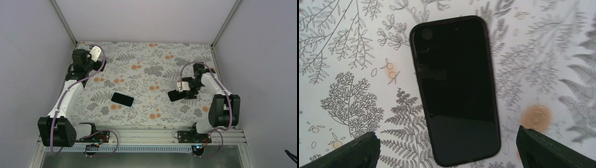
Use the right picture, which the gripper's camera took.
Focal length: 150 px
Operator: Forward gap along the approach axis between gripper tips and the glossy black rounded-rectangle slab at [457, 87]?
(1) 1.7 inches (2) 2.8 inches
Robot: 2
